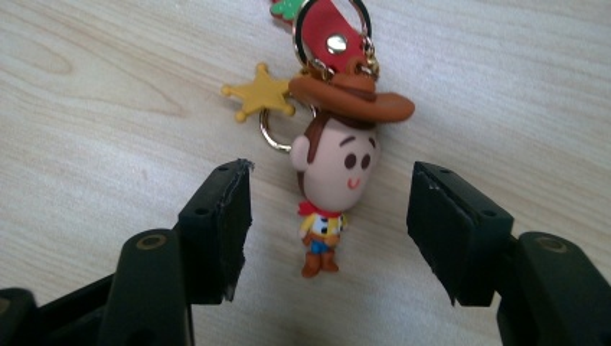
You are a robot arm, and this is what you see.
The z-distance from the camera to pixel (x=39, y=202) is 0.127 m.
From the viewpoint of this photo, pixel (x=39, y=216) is 0.127 m away.
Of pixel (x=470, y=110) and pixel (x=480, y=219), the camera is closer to pixel (x=480, y=219).
